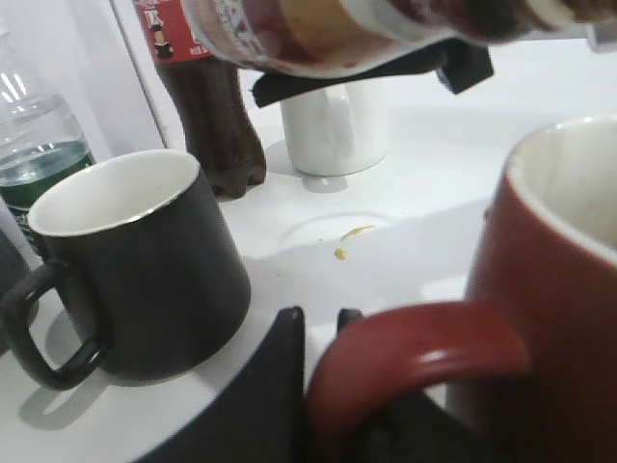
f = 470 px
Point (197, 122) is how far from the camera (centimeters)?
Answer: 32.5 cm
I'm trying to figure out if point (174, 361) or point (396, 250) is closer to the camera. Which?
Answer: point (174, 361)
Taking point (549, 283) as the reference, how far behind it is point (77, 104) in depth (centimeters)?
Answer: 30.4 cm
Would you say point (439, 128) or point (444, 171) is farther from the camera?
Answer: point (439, 128)
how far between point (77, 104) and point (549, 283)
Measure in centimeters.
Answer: 38.4 cm
